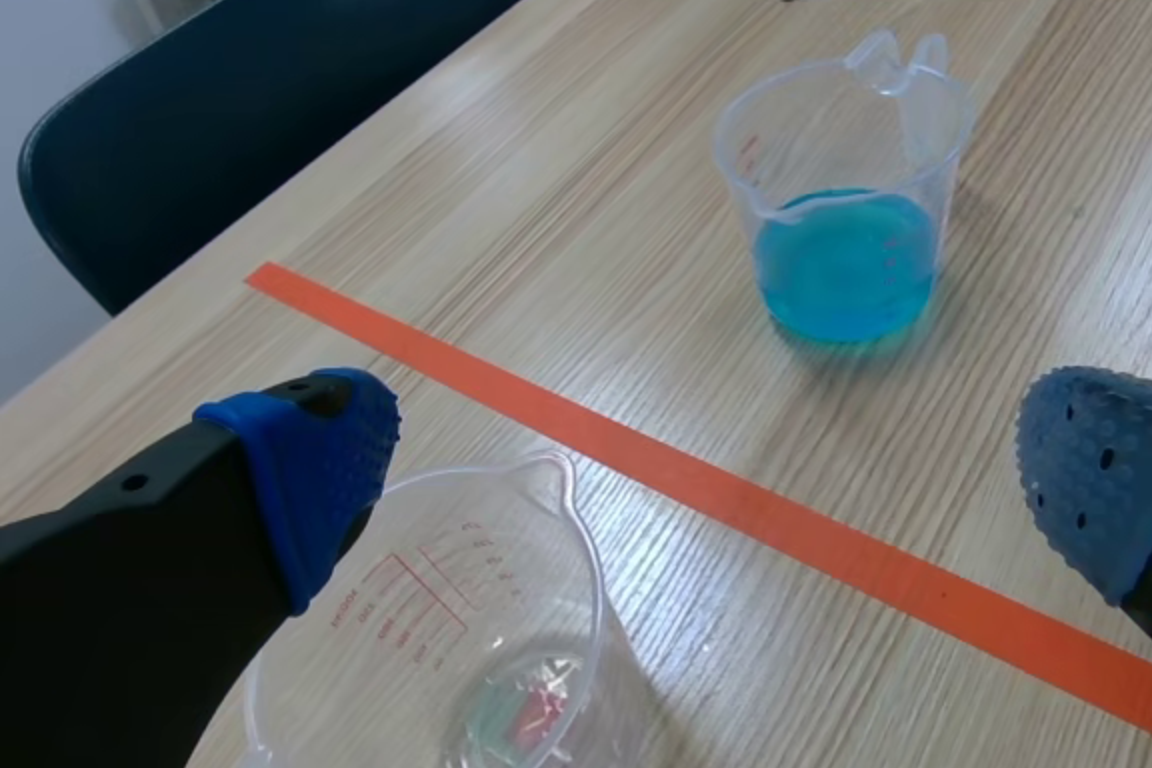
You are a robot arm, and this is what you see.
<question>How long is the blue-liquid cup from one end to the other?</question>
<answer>111 mm</answer>
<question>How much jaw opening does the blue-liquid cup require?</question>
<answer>76 mm</answer>
